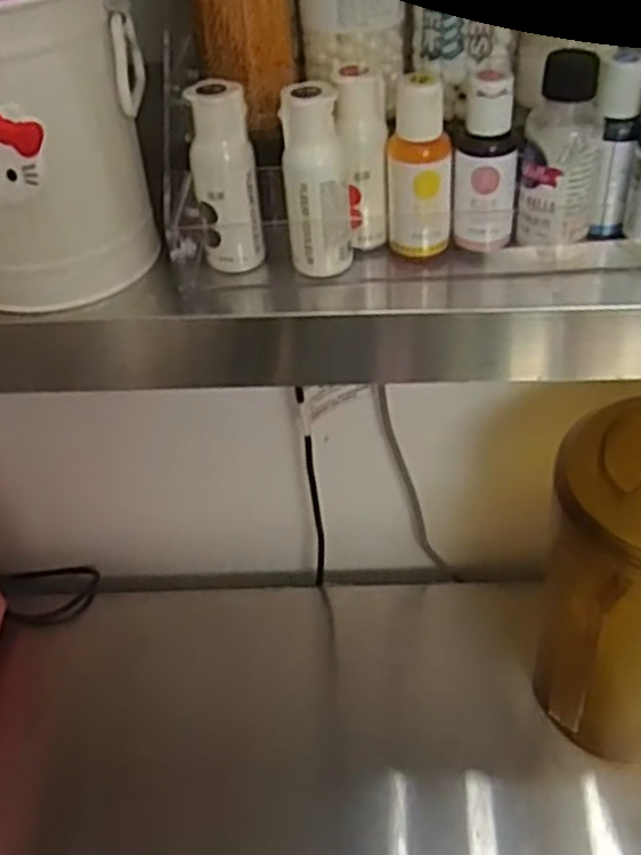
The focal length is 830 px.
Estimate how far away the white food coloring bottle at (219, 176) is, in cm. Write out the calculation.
Endpoints: (213, 78), (234, 274)
Real size ~ 7.9 cm
Size in the image = sqrt((234 - 213)**2 + (274 - 78)**2) = 197 px
Depth = focal length * real size / size in the image = 830 * 7.9 / 197 = 33.3 cm
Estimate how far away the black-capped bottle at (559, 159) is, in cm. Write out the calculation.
Endpoints: (568, 48), (553, 247)
Real size ~ 7.9 cm
Size in the image = sqrt((568 - 553)**2 + (247 - 48)**2) = 200 px
Depth = focal length * real size / size in the image = 830 * 7.9 / 200 = 32.8 cm
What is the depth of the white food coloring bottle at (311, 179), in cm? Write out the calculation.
Endpoints: (307, 80), (324, 278)
Real size ~ 7.8 cm
Size in the image = sqrt((324 - 307)**2 + (278 - 80)**2) = 199 px
Depth = focal length * real size / size in the image = 830 * 7.8 / 199 = 32.5 cm
